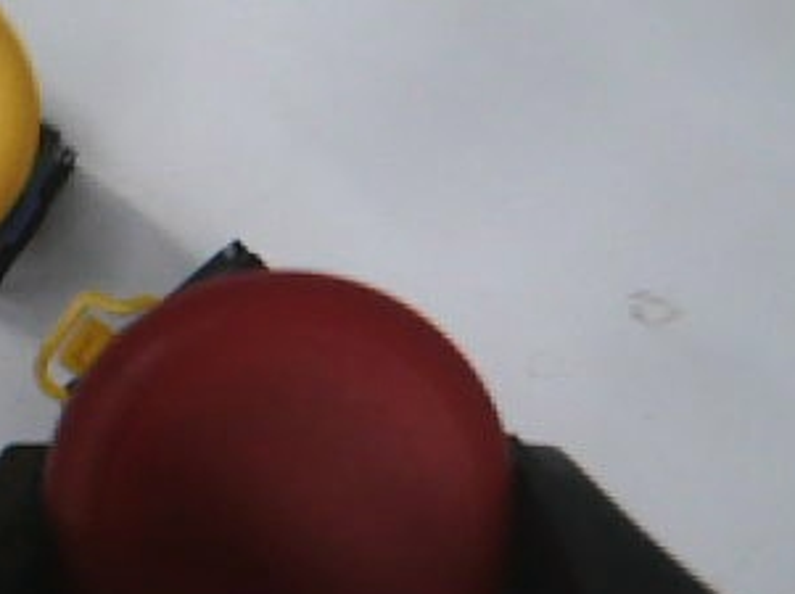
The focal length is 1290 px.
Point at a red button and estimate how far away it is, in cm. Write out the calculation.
Location: (278, 471)
Endpoints: (51, 514), (508, 514)
Apparent size = 508 - 51 = 457 px
Physical size ≈ 3.8 cm
Distance = focal length * physical size / apparent size = 1290 * 3.8 / 457 = 10.7 cm
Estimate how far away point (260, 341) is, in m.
0.11
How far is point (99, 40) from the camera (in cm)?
24.0
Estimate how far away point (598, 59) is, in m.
0.25
